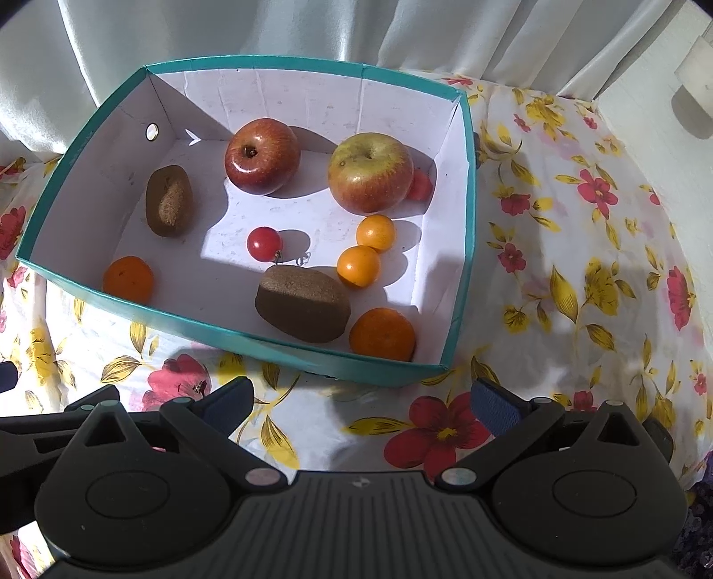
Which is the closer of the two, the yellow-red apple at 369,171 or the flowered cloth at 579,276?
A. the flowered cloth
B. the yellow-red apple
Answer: B.
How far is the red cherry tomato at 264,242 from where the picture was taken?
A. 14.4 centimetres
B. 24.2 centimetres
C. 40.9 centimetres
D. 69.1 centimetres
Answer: B.
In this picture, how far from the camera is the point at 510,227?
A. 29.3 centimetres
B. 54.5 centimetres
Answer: A.
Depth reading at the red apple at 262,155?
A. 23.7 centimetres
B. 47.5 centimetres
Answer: A.
